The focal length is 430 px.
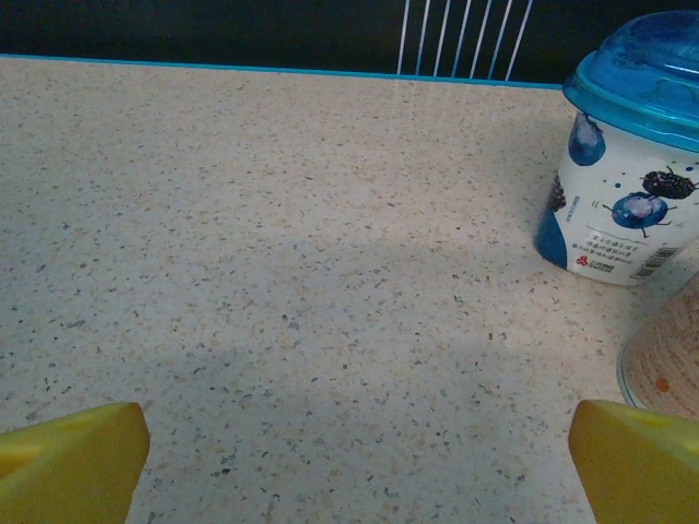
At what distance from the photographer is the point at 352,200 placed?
27.1cm

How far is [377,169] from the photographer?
295 mm

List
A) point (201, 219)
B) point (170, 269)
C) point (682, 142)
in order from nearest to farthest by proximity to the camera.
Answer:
point (682, 142)
point (170, 269)
point (201, 219)

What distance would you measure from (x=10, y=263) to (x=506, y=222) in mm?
278

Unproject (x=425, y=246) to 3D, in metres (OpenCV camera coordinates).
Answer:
(0.042, -0.012, 0.245)

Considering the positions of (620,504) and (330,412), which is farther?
(330,412)

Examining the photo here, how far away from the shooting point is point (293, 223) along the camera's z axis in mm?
253

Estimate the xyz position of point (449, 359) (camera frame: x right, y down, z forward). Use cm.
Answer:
(4.5, 4.3, 19.6)

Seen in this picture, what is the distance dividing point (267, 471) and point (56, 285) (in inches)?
5.68

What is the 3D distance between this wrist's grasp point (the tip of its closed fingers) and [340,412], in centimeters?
8.7

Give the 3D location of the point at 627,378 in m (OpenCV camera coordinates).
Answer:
(0.122, 0.050, 0.187)

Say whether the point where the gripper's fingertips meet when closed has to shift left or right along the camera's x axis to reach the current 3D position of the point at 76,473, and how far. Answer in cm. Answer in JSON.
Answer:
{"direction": "left", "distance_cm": 4.8}

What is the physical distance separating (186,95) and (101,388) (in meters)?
0.264

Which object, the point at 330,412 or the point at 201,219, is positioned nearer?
the point at 330,412

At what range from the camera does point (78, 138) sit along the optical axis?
0.993 feet

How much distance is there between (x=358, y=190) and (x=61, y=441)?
227 mm

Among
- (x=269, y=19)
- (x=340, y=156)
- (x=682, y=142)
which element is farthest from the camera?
(x=269, y=19)

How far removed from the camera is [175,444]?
0.536 ft

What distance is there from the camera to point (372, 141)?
31.9 cm

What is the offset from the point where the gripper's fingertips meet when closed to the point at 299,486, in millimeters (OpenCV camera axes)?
(-20, 46, 63)

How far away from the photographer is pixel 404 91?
0.380m

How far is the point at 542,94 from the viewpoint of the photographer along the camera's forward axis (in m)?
0.392

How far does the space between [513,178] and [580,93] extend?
121 mm

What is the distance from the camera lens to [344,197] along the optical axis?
0.892ft

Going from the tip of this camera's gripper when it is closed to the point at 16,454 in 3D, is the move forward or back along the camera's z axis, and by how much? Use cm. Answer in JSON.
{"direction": "back", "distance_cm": 2.3}

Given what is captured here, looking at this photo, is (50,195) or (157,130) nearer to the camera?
(50,195)

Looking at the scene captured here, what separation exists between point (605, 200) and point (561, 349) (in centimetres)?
7.3
